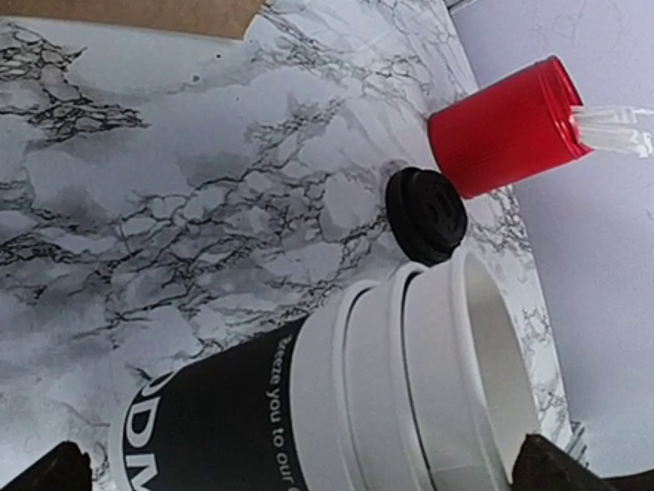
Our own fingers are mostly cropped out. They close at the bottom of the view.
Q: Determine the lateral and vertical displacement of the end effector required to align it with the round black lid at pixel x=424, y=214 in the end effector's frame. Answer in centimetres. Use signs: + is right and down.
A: 10.5, 8.3
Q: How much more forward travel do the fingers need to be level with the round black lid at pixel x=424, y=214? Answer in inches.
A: 12.0
